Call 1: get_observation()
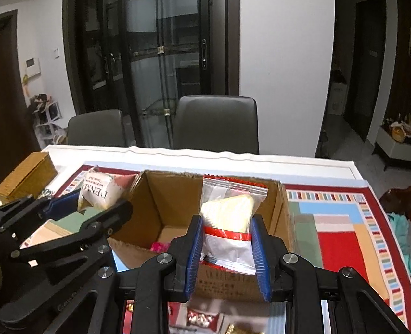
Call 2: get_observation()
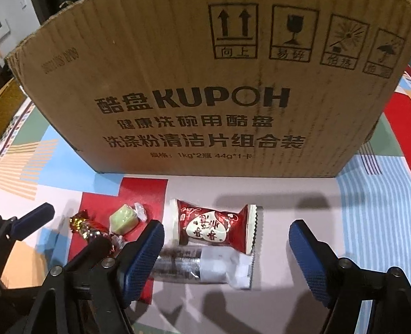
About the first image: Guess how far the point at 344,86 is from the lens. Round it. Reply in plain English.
The point at 344,86 is at a depth of 2.5 m.
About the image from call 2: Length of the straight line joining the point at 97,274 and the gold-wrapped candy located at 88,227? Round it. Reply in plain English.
The gold-wrapped candy located at 88,227 lies at a distance from the point at 97,274 of about 0.1 m.
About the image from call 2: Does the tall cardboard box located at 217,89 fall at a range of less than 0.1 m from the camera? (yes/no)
yes
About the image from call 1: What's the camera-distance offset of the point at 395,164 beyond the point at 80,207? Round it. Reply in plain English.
Along the optical axis, the point at 395,164 lies beyond the point at 80,207 by 1.4 m.
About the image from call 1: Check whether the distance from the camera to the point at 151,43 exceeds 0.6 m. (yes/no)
yes
